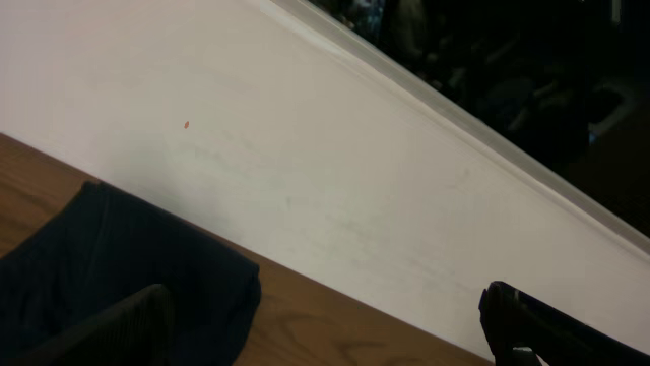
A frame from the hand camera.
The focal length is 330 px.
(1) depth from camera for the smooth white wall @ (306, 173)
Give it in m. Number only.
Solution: 0.479
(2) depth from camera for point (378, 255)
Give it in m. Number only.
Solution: 0.552
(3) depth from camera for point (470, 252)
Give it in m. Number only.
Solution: 0.538
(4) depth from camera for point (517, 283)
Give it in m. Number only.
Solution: 0.568
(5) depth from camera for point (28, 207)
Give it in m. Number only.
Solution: 0.421
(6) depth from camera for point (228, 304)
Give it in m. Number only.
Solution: 0.430
